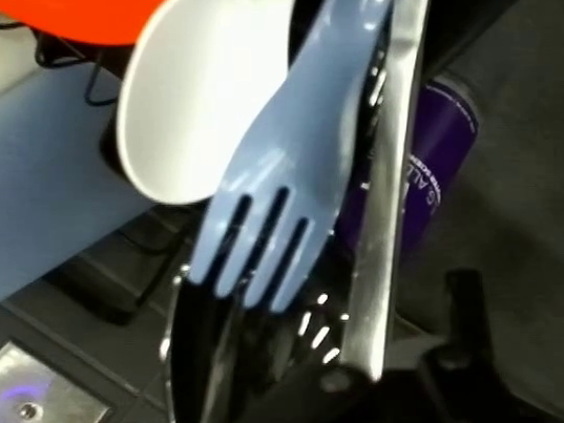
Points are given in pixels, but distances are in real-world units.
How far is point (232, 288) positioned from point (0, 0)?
213 millimetres

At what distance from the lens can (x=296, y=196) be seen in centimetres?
17.6

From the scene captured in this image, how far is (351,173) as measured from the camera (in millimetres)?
185

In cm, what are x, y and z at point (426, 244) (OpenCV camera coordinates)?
(8.8, 2.0, 46.3)

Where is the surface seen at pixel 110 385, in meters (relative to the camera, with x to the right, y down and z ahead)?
(-0.093, 0.098, 0.454)

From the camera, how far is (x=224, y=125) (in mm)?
181

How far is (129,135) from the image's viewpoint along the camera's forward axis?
0.17 metres

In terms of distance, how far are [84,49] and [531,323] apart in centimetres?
29.7

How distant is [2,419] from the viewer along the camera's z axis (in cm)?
43.1

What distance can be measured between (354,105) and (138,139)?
0.05 m

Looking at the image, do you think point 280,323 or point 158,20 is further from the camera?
point 280,323

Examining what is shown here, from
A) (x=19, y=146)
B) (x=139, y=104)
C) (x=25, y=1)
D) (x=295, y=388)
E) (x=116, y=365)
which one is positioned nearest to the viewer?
(x=295, y=388)

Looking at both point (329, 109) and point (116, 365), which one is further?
point (116, 365)

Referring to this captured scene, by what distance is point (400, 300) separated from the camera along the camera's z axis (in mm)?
520

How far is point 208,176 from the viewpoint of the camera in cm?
18.0

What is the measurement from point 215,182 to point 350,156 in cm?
3.1

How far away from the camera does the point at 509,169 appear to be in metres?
0.39

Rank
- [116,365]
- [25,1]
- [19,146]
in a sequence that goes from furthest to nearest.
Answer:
1. [116,365]
2. [19,146]
3. [25,1]

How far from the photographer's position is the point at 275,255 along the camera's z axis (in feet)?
0.58

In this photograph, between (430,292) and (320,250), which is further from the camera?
(430,292)

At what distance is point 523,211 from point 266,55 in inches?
10.18

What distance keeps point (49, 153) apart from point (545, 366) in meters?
0.32

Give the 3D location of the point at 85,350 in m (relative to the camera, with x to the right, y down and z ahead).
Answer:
(-0.107, 0.078, 0.459)
